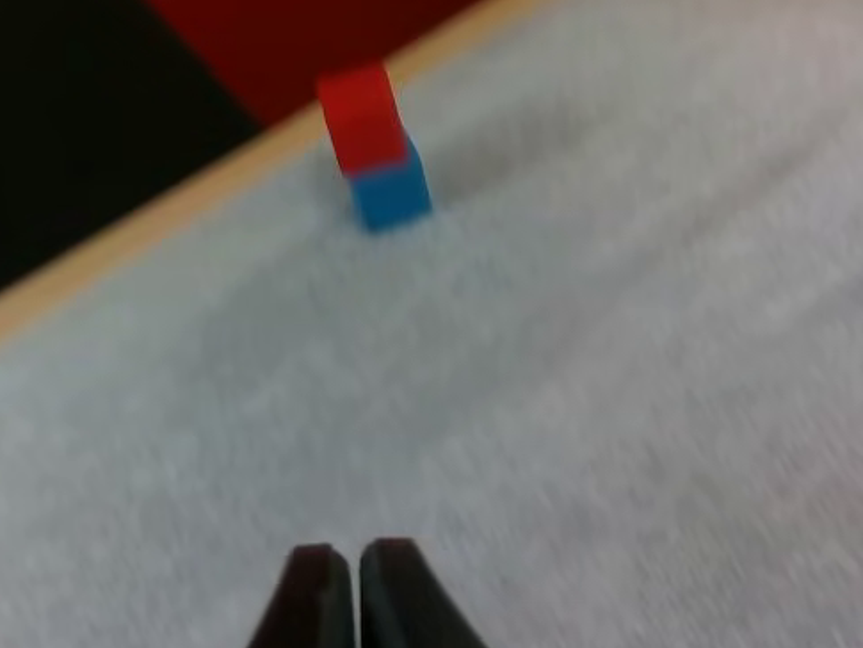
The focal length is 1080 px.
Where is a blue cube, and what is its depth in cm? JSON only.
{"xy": [390, 194], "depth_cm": 59.3}
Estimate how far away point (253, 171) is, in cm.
67.8
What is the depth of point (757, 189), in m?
0.561
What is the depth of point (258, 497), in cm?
50.4
